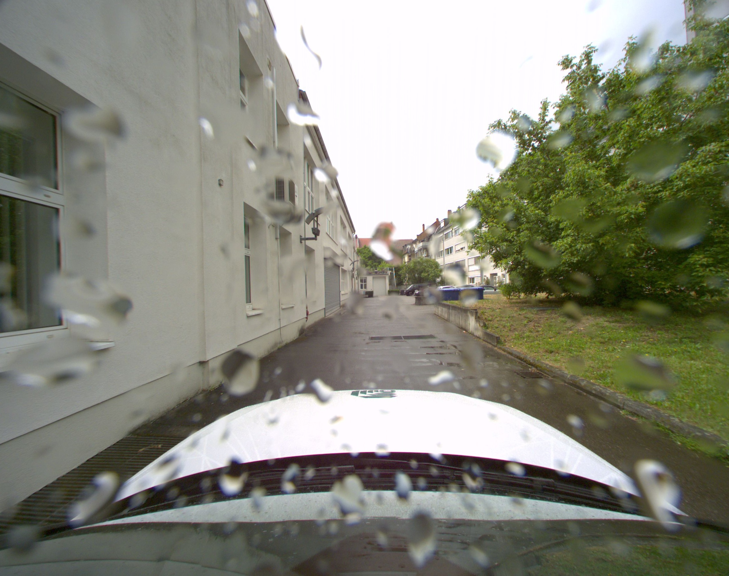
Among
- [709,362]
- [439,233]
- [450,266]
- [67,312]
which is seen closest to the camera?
[67,312]

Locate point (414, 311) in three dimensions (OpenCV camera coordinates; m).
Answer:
(2.76, 1.54, 16.74)

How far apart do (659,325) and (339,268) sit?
1746 centimetres

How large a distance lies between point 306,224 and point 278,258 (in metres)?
2.66

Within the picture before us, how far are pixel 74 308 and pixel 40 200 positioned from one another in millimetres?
1021

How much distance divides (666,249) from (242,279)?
11.7 meters

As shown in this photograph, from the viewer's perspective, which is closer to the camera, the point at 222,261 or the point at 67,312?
the point at 67,312

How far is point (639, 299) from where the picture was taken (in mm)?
8029

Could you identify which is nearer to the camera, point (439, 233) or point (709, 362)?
point (709, 362)

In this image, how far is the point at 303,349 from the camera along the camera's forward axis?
7.44 meters

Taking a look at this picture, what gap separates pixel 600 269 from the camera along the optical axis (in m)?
7.34

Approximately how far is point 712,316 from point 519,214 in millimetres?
4857

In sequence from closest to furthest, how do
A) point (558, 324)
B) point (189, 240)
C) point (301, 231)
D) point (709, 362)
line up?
point (189, 240) → point (709, 362) → point (558, 324) → point (301, 231)

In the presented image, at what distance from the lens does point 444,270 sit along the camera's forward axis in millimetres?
56483

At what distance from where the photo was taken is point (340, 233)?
79.9 ft

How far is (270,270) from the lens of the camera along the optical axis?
6.86 metres

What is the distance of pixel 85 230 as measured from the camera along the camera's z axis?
2.76 m

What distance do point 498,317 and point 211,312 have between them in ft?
24.9

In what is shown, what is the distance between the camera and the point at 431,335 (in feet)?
29.4

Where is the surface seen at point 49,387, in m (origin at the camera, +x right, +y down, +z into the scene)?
(-2.55, 0.80, 2.18)

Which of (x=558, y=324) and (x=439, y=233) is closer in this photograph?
(x=558, y=324)

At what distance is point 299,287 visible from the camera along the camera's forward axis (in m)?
9.49

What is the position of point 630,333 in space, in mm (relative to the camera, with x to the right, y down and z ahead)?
(5458, 978, 5700)
